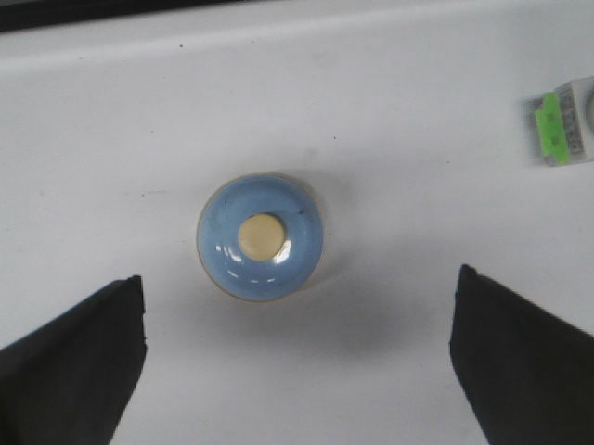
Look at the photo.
Depth reading at the bell at [261, 237]?
a) 17 inches b) 4 inches c) 8 inches d) 36 inches
c) 8 inches
Kindly provide the distance between the bell at [261, 237] and the surface at [236, 396].
a) 2 inches b) 4 inches c) 7 inches d) 1 inch
b) 4 inches
What distance is there between the surface at [535, 262] and the surface at [171, 75]?
a) 9 inches b) 2 inches c) 4 inches
a) 9 inches
